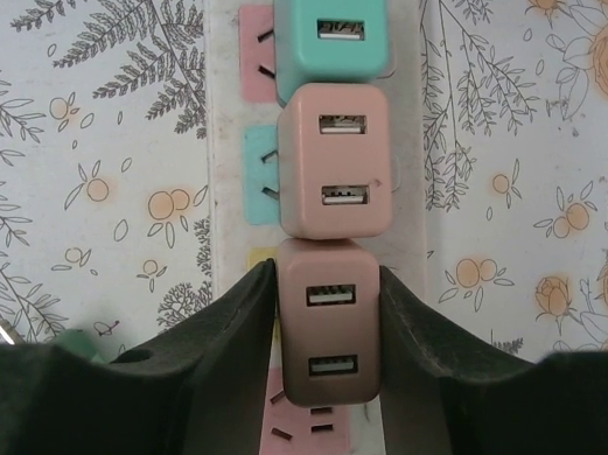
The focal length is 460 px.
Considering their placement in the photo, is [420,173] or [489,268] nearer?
[420,173]

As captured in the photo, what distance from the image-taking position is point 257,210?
0.158 metres

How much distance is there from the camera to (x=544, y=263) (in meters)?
0.206

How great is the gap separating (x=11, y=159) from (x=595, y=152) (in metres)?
0.250

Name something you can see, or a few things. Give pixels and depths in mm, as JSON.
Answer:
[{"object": "teal plug", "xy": [329, 20], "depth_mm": 114}, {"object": "long white power strip", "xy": [222, 172], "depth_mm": 157}, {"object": "brownish-pink plug", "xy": [328, 324], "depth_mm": 117}, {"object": "pink plug", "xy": [334, 177], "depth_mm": 115}]

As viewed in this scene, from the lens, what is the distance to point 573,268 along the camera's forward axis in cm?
20.8

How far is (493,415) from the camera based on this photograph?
48mm

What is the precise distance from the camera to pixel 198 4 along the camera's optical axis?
183 mm

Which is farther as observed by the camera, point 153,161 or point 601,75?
point 601,75

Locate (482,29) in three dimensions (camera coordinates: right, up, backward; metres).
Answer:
(0.080, 0.089, -0.199)

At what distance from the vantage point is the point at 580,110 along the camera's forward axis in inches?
8.13

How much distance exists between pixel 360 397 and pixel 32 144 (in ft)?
0.496

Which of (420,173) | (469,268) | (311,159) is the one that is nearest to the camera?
(311,159)

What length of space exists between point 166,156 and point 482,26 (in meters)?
0.149

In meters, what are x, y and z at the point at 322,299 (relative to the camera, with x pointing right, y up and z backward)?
(0.005, -0.018, -0.118)

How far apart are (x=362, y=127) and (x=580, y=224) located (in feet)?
0.487

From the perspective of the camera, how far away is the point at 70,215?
18.0 cm

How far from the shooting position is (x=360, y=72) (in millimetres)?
116
